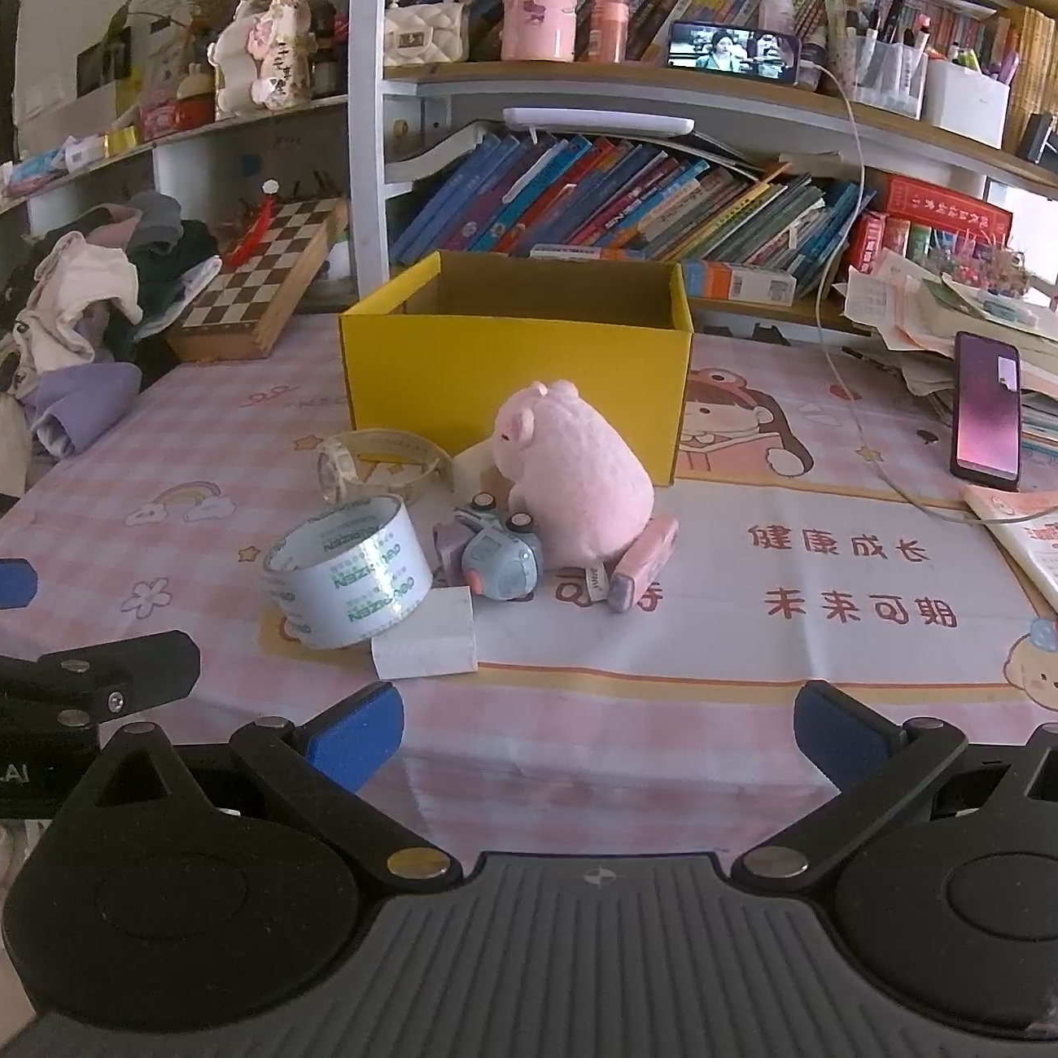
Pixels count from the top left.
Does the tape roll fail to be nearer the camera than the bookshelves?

no

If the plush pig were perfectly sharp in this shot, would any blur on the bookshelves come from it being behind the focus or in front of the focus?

behind the focus

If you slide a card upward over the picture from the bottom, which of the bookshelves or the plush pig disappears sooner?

the plush pig

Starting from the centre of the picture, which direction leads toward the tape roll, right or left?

left

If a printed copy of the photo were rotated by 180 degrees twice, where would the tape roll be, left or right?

left

